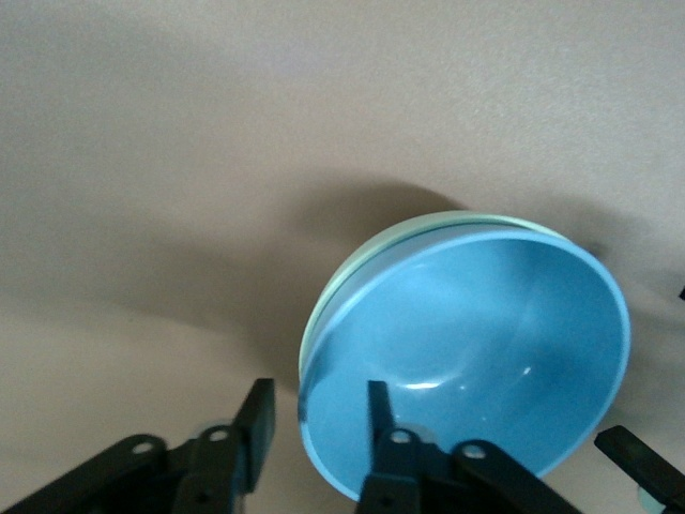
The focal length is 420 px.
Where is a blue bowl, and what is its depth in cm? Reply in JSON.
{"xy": [490, 323], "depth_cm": 21.2}
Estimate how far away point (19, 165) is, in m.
0.187
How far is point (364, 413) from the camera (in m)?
0.203
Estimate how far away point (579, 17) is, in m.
0.176
